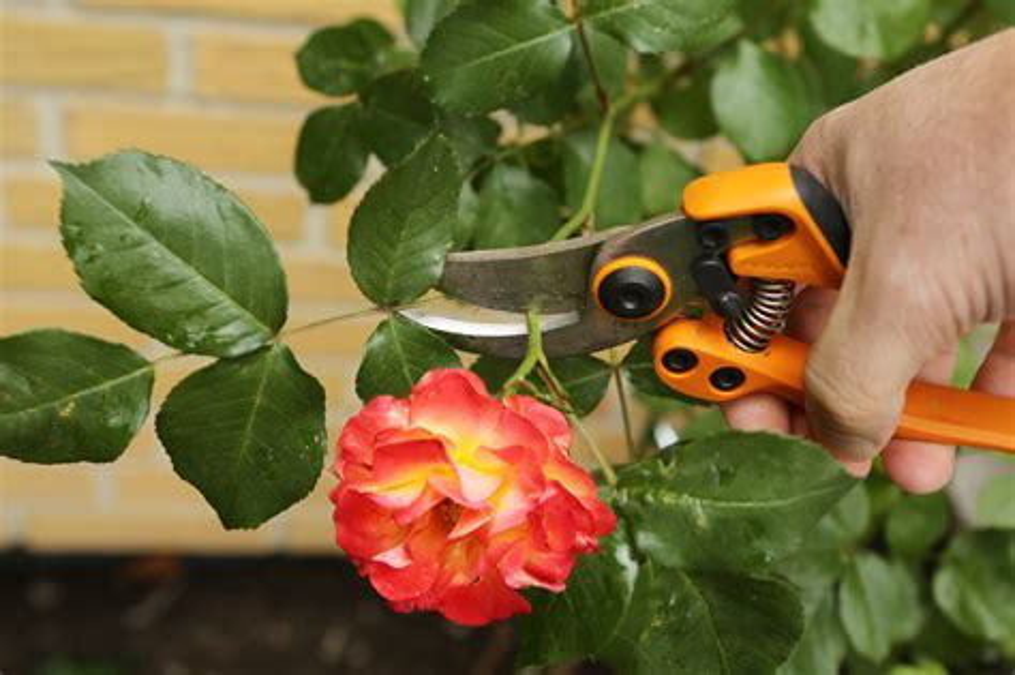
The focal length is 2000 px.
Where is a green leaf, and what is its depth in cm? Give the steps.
Location: (729, 500)
Opposite edges: (626, 517), (855, 481)
Apparent span = √((855 - 626)² + (517 - 481)²) = 232 px
Physical span ≈ 6.0 cm
Depth = focal length · physical span / apparent span = 2000 · 6.0 / 232 = 51.7 cm
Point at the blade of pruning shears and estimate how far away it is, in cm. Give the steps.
Location: (555, 290)
Opposite edges: (405, 316), (699, 253)
Apparent span = √((699 - 405)² + (316 - 253)²) = 301 px
Physical span ≈ 8.4 cm
Depth = focal length · physical span / apparent span = 2000 · 8.4 / 301 = 55.8 cm
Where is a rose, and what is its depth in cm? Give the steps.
Location: (463, 500)
Opposite edges: (337, 463), (609, 532)
Apparent span = √((609 - 337)² + (532 - 463)²) = 281 px
Physical span ≈ 6.8 cm
Depth = focal length · physical span / apparent span = 2000 · 6.8 / 281 = 48.4 cm
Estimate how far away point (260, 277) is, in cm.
53.8
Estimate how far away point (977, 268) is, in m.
0.490
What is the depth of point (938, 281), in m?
0.490
